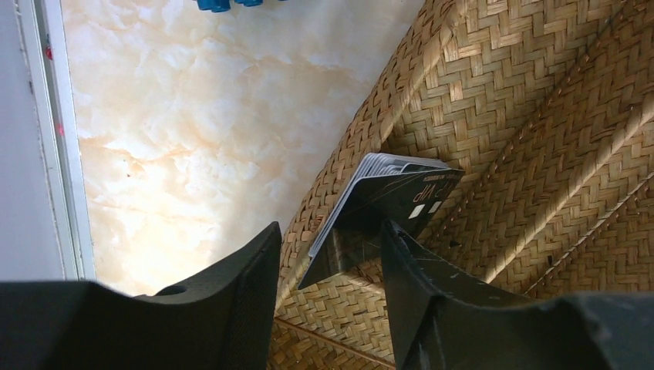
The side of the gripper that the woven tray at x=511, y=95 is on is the right.
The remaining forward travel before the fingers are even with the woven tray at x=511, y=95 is 7.2 centimeters.
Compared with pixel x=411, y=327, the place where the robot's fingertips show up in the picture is higher.
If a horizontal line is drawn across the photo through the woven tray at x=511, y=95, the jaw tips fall below it.
